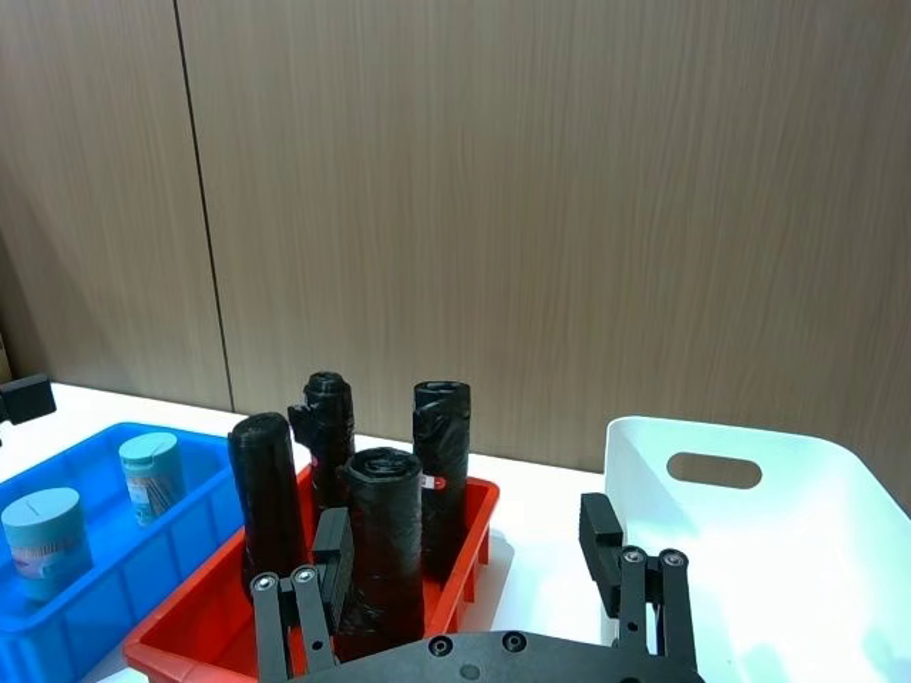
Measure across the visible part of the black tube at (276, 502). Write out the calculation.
True size ≈ 3.8 cm
Edge pixels: (241, 506), (298, 500)
Apparent size = √((298 − 241)² + (506 − 500)²) = 57 px
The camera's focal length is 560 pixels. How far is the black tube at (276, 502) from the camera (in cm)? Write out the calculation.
Distance from the camera = focal length × true size ÷ apparent size = 560 × 3.8 ÷ 57 = 37.3 cm
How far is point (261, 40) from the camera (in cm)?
58.6
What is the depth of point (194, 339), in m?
0.737
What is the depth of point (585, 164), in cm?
52.6
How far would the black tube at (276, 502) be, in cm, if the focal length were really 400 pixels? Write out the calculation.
Distance from the camera = focal length × true size ÷ apparent size = 400 × 3.8 ÷ 57 = 26.7 cm
